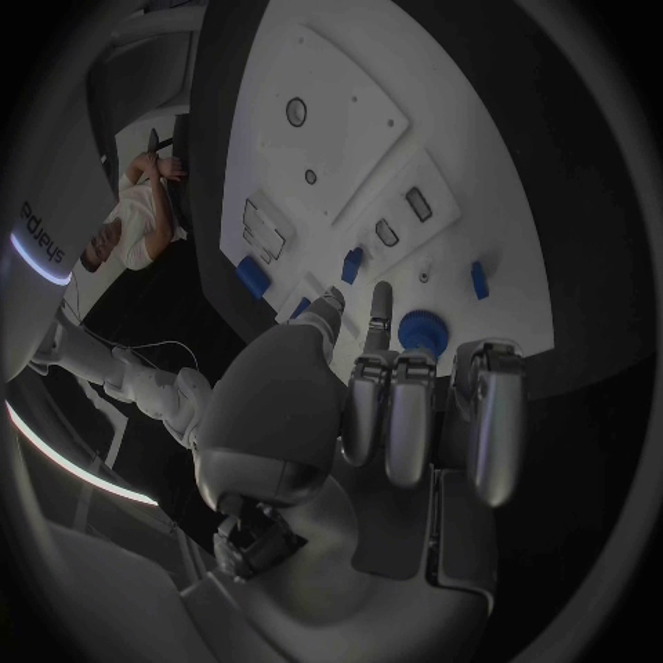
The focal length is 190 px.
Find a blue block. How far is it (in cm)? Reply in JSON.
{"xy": [249, 272], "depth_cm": 27.7}
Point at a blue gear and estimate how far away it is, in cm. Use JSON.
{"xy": [427, 330], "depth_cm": 19.1}
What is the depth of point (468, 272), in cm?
14.1
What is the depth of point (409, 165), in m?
0.112
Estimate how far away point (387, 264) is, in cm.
17.5
